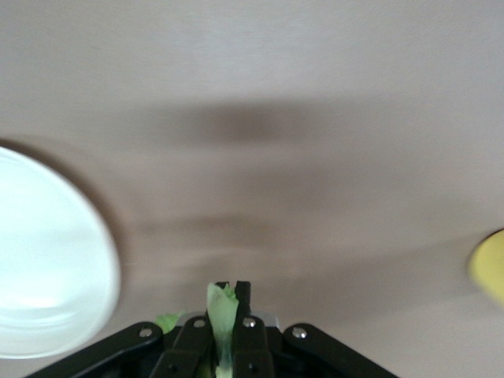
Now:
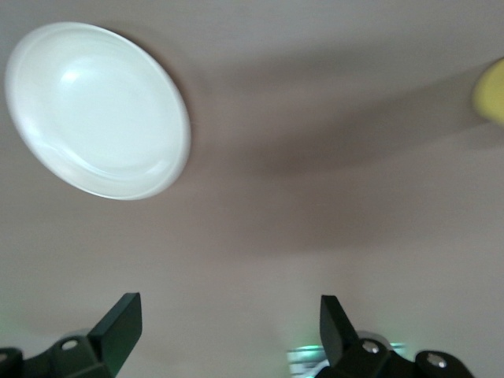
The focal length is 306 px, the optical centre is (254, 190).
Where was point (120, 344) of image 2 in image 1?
on the gripper
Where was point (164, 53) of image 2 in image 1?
[99, 179]
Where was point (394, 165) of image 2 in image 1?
[377, 329]
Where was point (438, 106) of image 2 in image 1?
[430, 271]
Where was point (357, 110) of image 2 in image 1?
[339, 268]
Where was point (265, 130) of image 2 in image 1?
[224, 280]
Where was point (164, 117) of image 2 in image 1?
[90, 255]
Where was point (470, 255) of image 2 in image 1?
out of view
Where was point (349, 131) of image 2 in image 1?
[327, 290]
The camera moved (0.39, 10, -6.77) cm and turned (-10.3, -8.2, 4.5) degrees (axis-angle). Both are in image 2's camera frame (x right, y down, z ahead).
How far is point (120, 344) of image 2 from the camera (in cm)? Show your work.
In image 1: it moves with the camera, so can't triangulate
Depth ≈ 12.5 cm
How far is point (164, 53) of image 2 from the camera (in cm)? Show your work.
In image 1: (99, 179)
Lens distortion: small
Corrected for the turn = (99, 179) rotated by (10.3, 8.2, -4.5) degrees = (146, 135)
Parallax in y = 135 - 53 = 82 px
Pixels from centre = 135 - 190 = -55 px
Depth = (focal length · move down - pixels from centre · move ahead) / parallax = (306 · 10 - (-55) · (-6.77)) / 82 = (3060 - 372.35) / 82 = 2687.65 / 82 = 32.8 cm
